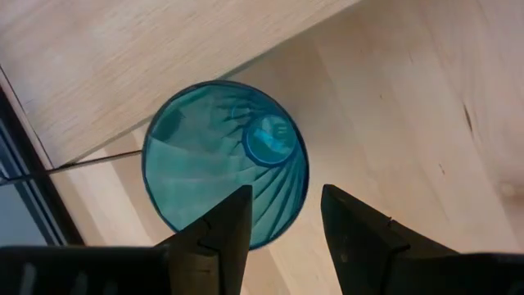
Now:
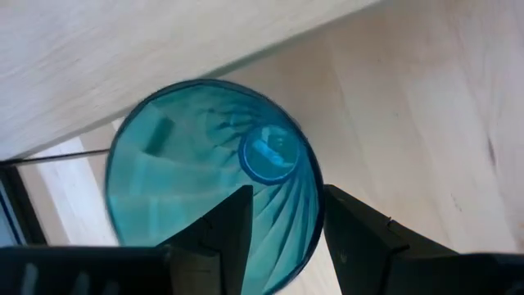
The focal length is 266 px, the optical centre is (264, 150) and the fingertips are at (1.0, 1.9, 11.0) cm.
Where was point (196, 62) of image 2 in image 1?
[207, 70]
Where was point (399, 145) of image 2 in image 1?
[386, 122]
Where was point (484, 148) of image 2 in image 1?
[462, 117]
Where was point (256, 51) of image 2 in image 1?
[254, 56]
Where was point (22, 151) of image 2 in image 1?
[75, 156]
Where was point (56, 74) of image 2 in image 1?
[99, 90]
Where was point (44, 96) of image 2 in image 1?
[92, 109]
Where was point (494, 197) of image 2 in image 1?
[475, 159]
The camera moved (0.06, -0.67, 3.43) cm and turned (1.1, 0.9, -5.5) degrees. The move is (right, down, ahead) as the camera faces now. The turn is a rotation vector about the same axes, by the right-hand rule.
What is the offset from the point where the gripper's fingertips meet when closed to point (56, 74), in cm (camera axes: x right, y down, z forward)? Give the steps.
In image 1: (99, 90)
Lens distortion: small
Without the rotation = (99, 90) rotated by (-1.1, -0.9, 5.5) degrees = (100, 79)
Shift in x = 100 - 56 = 44 px
Pixels from centre = 100 - 264 = -164 px
Depth = (focal length * move right - pixels from centre * move ahead) / shift = (266 * 0.06 - (-164) * 3.43) / 44 = (15.96 - (-562.52)) / 44 = 578.48 / 44 = 13.1 cm
Right of the camera ≈ -10.4 cm
Down from the camera ≈ -3.8 cm
Offset = (right, down, depth) - fingertips = (-10.4, -3.8, 13.1) - (1.0, 1.9, 11.0) = (-11.4, -5.7, 2.1) cm
Would closing now pinch that exact spot? no
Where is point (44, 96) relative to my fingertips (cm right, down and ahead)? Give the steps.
In image 1: (92, 109)
Lens distortion: small
Without the rotation = (92, 109) rotated by (-1.1, -0.9, 5.5) degrees = (91, 97)
Shift in x = 91 - 44 = 47 px
Pixels from centre = 91 - 264 = -173 px
Depth = (focal length * move right - pixels from centre * move ahead) / shift = (266 * 0.06 - (-173) * 3.43) / 47 = (15.96 - (-593.39)) / 47 = 609.35 / 47 = 13.0 cm
Right of the camera ≈ -10.9 cm
Down from the camera ≈ -2.7 cm
Offset = (right, down, depth) - fingertips = (-10.9, -2.7, 13.0) - (1.0, 1.9, 11.0) = (-11.9, -4.6, 2.0) cm
Would closing now pinch that exact spot? no
